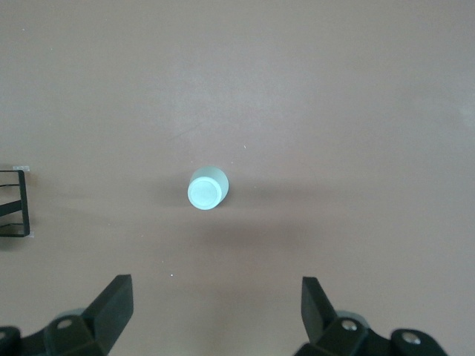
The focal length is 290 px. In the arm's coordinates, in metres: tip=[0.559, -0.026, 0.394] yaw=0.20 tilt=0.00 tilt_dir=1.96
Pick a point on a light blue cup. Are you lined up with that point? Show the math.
Light blue cup: at (208, 188)
Going straight down, the gripper lands at: (232, 186)
Error right in the picture ≈ -0.037 m
Error up in the picture ≈ 0.010 m
Picture right, in the arm's axes = (cos(yaw), sin(yaw)) = (cos(0.20), sin(0.20)) = (0.980, 0.199)
Picture up, in the arm's axes = (-sin(yaw), cos(yaw)) = (-0.199, 0.980)
Move = error right * picture right + error up * picture up = -0.037 * (0.980, 0.199) + 0.010 * (-0.199, 0.980) = (-0.038, 0.002) m
New position = tip + move = (0.559, -0.026) + (-0.038, 0.002) = (0.521, -0.024) m
Length of the move = sqrt((-0.038)^2 + 0.002^2) = 0.038 m
Lined up (within 0.02 m)? 0.038 >= 0.02, so no
